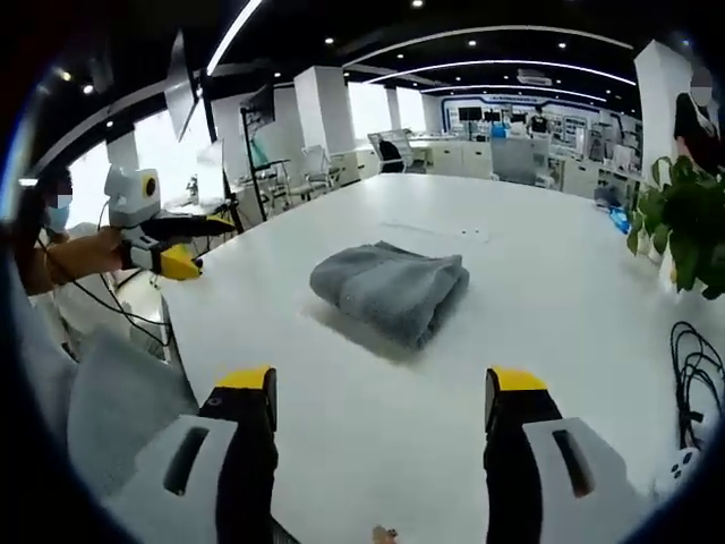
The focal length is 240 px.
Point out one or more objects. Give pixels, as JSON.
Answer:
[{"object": "seated person", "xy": [57, 261]}]

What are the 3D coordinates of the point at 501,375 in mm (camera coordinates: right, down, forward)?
(55, 48, 85)

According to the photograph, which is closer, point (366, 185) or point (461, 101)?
point (366, 185)

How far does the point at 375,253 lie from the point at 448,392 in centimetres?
24.2

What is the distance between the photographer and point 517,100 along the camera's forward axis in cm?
457.7

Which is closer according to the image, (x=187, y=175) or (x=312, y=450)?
(x=312, y=450)

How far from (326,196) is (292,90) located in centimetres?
505.5

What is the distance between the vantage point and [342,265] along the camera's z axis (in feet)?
1.172

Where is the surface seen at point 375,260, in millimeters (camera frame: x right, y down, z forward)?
(3, -9, 374)

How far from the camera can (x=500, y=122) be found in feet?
14.617

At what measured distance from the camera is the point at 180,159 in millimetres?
3002

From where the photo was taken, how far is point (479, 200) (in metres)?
0.705

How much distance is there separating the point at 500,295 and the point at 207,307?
1.786ft

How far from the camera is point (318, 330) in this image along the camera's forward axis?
1.070ft

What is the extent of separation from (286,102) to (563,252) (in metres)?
5.623

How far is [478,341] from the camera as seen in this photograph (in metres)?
0.267

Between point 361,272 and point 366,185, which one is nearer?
point 361,272

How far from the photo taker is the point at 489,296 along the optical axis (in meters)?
0.332
